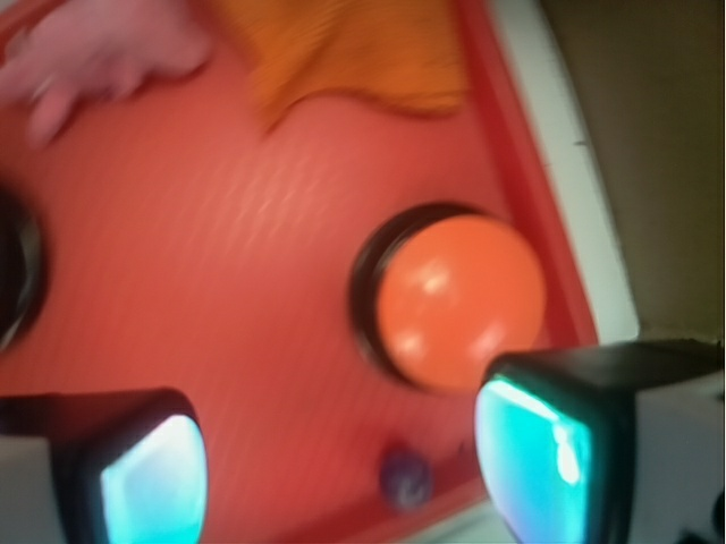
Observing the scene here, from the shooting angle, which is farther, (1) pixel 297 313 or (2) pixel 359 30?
(1) pixel 297 313

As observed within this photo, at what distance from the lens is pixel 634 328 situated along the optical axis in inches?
8.03

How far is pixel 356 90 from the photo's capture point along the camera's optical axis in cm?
16.1

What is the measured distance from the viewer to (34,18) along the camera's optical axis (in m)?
0.134

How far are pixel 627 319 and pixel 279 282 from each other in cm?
19.4

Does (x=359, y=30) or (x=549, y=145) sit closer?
(x=359, y=30)

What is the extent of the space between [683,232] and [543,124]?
0.277 ft

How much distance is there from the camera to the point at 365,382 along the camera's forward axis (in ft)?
0.589

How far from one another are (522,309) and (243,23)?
16.5 cm

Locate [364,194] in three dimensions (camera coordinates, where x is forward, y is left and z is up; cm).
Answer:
(17.3, -0.9, 3.8)

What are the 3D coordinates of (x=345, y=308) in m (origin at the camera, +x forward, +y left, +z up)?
(0.176, 0.000, -0.015)

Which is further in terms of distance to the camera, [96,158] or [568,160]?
[568,160]

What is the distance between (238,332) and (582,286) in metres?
0.162

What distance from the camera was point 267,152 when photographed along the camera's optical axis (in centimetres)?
16.6

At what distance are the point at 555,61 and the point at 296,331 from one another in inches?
7.56

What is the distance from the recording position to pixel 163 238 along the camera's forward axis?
16.4 centimetres

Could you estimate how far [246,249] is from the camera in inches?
6.63

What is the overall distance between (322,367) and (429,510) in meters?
0.086

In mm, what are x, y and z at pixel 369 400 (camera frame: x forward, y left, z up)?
(180, -12, -60)

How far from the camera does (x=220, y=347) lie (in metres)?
0.170

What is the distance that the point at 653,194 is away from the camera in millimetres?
168
